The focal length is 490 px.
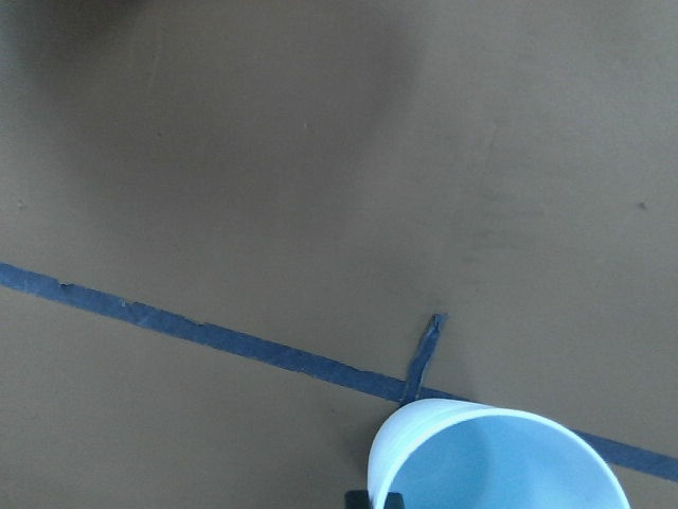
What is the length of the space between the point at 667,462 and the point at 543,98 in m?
0.171

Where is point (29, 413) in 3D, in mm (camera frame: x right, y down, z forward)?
(-138, 69, 219)

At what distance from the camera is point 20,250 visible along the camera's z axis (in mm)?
222

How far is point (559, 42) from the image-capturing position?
226mm

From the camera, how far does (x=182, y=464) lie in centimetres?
21.7

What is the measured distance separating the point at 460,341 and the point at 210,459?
122mm

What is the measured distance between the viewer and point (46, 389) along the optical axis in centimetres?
21.9

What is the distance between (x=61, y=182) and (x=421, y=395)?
0.188m

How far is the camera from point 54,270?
0.222m

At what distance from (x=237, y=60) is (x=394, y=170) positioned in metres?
0.088

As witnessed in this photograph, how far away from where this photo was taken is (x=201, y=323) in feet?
0.723

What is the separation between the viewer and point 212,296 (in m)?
0.221

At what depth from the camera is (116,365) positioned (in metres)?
0.220

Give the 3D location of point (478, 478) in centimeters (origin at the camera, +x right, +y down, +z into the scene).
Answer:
(6.0, 9.5, 21.2)

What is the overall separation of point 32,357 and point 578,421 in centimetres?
24.5

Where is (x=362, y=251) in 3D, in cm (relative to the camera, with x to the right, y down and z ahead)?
(1.0, -0.2, 22.1)

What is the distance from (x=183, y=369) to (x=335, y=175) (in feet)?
0.361

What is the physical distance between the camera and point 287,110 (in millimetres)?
225
